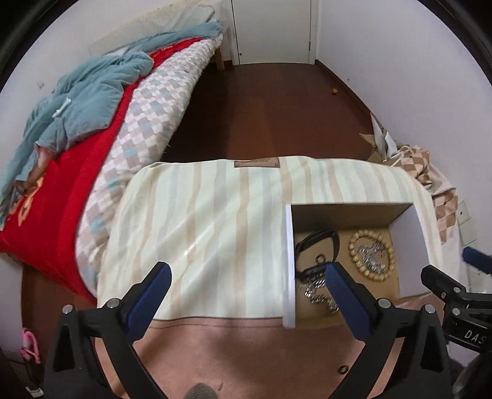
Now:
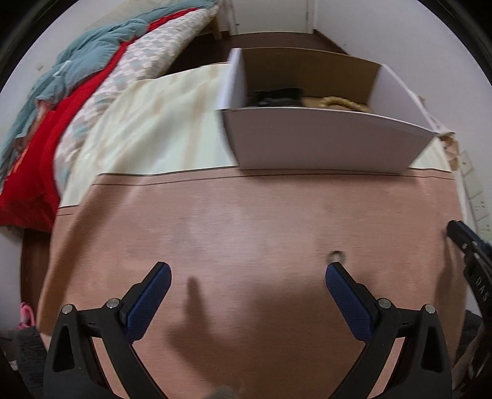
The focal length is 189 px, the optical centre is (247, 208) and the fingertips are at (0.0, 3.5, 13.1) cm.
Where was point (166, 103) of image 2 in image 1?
[199, 226]
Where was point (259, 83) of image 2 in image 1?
[300, 226]
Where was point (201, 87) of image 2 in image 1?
[237, 214]
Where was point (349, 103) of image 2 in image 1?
[373, 236]
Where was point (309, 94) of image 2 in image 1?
[342, 226]
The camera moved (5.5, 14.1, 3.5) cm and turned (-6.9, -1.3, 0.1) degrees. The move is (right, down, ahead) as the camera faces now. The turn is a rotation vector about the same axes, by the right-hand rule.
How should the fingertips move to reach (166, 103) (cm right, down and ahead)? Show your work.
Match in image 1: (199, 226)
Lens distortion: too large to triangulate
Estimated depth ≈ 21.4 cm
Right of the camera ≈ -11.3 cm
Down from the camera ≈ -14.6 cm
From the fingertips = (right, down, depth) - fingertips = (-11.3, -14.6, 21.4) - (0.0, 3.5, 13.1) = (-11.3, -18.1, 8.3) cm
Is that point where the fingertips would close? no
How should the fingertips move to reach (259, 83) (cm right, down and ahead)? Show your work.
Match in image 1: (300, 226)
Lens distortion: too large to triangulate
Estimated depth ≈ 18.6 cm
Right of the camera ≈ 1.3 cm
Down from the camera ≈ -14.6 cm
From the fingertips = (right, down, depth) - fingertips = (1.3, -14.6, 18.6) - (0.0, 3.5, 13.1) = (1.3, -18.1, 5.5) cm
Is that point where the fingertips would close? no
